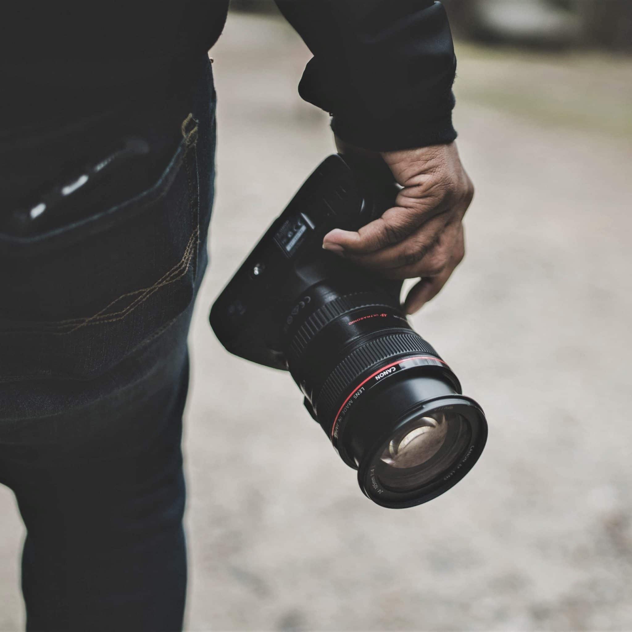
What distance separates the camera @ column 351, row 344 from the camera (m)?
about 0.753 meters
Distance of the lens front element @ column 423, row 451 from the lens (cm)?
about 75.2 centimeters
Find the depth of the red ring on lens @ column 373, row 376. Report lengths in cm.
about 72.9 centimeters
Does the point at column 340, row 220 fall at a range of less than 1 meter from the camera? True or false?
true
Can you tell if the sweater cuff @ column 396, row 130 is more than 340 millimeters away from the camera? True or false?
true
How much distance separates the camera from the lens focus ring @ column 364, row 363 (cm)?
about 73.9 centimeters
